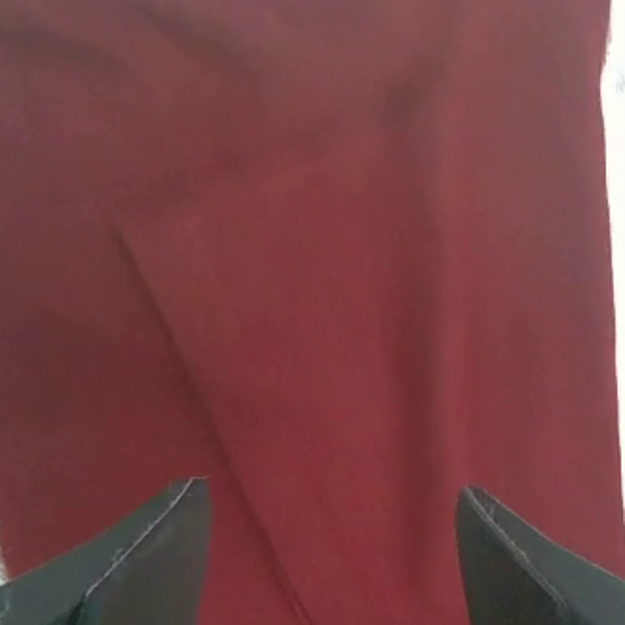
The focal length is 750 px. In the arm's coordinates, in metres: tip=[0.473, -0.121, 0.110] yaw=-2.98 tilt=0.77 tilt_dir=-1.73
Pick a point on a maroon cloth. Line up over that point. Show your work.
Maroon cloth: at (253, 219)
Spot straight below the gripper: (247, 428)
Gap right in the picture ≈ 0.003 m
Gap up in the picture ≈ 0.064 m
Picture right, in the arm's axes = (cos(yaw), sin(yaw)) = (cos(-2.98), sin(-2.98)) = (-0.987, -0.161)
Picture up, in the arm's axes = (-sin(yaw), cos(yaw)) = (0.161, -0.987)
Move = gap right * picture right + gap up * picture up = 0.003 * (-0.987, -0.161) + 0.064 * (0.161, -0.987) = (0.007, -0.064) m
Goal = tip + move = (0.473, -0.121) + (0.007, -0.064) = (0.480, -0.185) m
Length of the move = sqrt(0.007^2 + (-0.064)^2) = 0.064 m
Lined up already (within 0.02 m)? 0.064 >= 0.02, so no
